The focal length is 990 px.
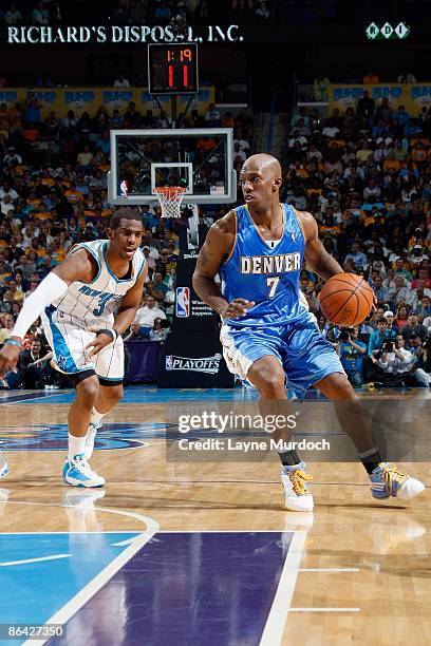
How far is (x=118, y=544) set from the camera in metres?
4.89

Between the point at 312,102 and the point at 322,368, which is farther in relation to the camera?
the point at 312,102

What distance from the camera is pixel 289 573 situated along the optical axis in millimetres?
4250

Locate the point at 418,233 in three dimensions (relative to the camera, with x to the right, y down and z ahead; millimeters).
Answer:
(4118, -1808, 20016)

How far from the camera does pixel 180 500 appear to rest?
6254mm

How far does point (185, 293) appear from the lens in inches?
661

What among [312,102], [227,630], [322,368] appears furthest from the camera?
[312,102]

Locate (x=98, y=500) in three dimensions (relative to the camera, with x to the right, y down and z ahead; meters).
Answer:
(-0.73, 1.12, 6.21)

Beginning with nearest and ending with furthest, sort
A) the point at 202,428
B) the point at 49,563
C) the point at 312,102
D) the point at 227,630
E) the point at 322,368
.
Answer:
1. the point at 227,630
2. the point at 49,563
3. the point at 322,368
4. the point at 202,428
5. the point at 312,102

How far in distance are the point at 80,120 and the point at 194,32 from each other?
13.5 ft

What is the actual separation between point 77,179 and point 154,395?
951 centimetres

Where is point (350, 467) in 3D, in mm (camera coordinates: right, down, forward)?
(1064, 1139, 7809)

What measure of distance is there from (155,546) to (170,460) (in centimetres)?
332

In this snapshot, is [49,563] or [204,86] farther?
[204,86]

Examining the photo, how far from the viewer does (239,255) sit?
20.2 ft

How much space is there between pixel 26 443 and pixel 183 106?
17.3 metres

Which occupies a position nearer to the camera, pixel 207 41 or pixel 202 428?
pixel 202 428

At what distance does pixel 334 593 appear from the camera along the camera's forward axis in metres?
3.94

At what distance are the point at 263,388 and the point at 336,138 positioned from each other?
1886 cm

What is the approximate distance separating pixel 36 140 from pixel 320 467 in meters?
18.8

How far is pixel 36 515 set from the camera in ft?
18.6

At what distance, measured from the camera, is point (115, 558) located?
4.55 meters

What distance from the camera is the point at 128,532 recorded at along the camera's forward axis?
17.1 feet
